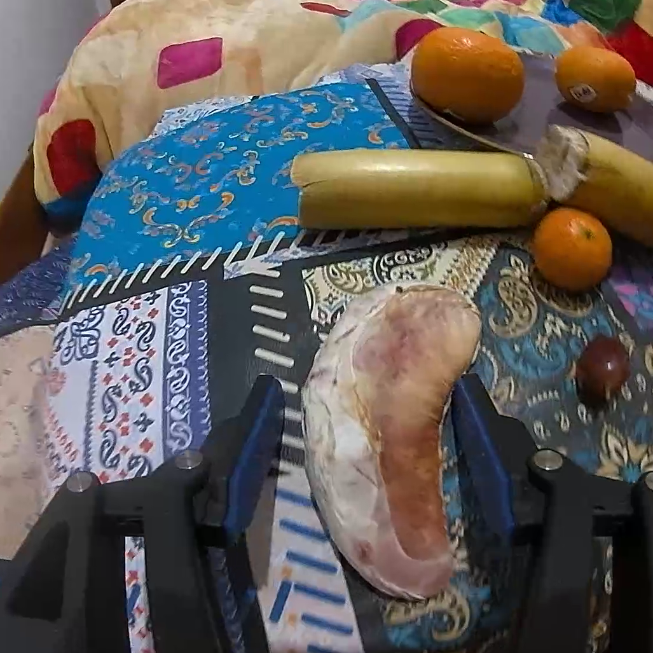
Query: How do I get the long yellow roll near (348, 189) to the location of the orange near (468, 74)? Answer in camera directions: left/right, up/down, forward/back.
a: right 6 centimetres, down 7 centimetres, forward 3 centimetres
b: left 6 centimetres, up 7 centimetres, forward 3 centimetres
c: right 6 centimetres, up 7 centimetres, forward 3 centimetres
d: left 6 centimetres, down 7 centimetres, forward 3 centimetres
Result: c
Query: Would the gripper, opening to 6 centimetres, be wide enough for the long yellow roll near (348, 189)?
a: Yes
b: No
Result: a
